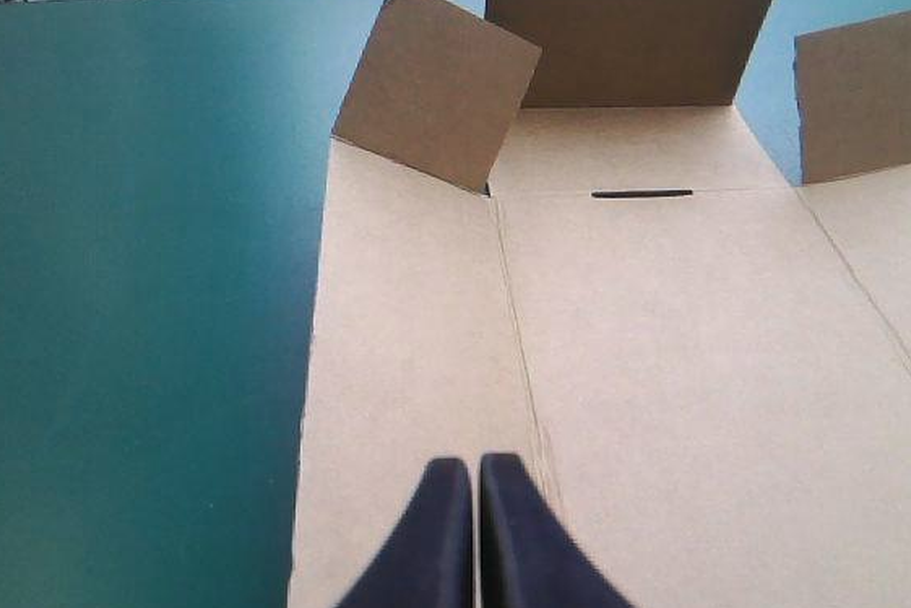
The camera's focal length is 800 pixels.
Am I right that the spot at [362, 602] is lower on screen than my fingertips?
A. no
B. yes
B. yes
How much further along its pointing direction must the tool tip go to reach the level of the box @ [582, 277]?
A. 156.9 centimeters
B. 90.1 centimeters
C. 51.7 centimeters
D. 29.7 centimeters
D. 29.7 centimeters
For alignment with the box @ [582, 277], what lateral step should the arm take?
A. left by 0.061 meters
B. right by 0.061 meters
B. right by 0.061 meters
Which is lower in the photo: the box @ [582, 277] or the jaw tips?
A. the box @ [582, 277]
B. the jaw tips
B. the jaw tips
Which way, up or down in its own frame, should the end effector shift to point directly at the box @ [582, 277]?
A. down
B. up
A. down
